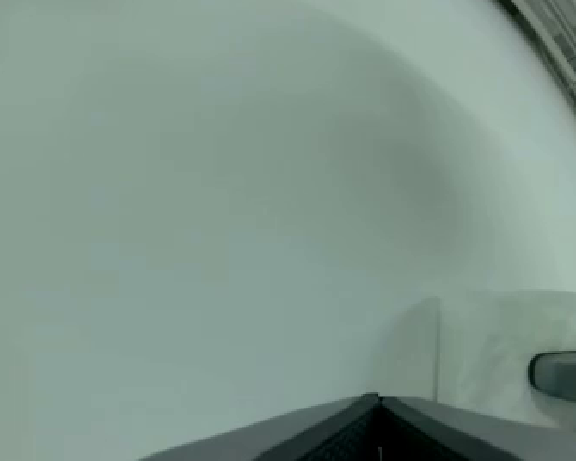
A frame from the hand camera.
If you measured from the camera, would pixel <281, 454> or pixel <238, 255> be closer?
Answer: Pixel <281, 454>.
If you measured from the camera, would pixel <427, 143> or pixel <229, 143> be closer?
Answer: Pixel <229, 143>.
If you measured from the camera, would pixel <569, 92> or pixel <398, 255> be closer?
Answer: Pixel <398, 255>.
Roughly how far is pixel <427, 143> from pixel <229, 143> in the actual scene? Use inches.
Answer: 6.8 inches.
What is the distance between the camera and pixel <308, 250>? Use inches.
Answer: 5.8 inches.
